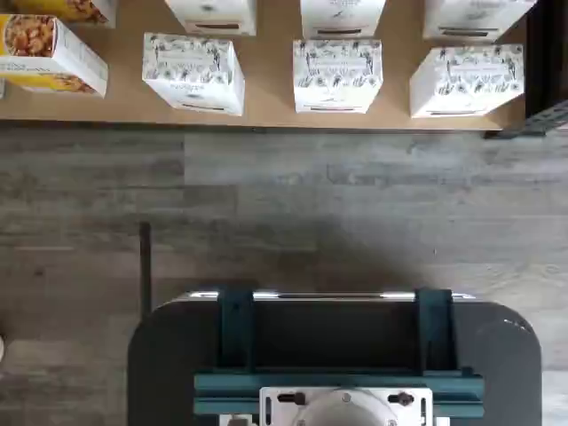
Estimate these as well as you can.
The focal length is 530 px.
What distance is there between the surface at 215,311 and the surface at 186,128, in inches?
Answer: 18.2in
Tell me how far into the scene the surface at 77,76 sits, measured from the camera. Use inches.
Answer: 32.4in
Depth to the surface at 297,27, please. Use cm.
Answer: 93.1cm
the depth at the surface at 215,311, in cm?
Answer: 65.8cm
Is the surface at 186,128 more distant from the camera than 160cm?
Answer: no
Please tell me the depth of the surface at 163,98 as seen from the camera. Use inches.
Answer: 33.6in
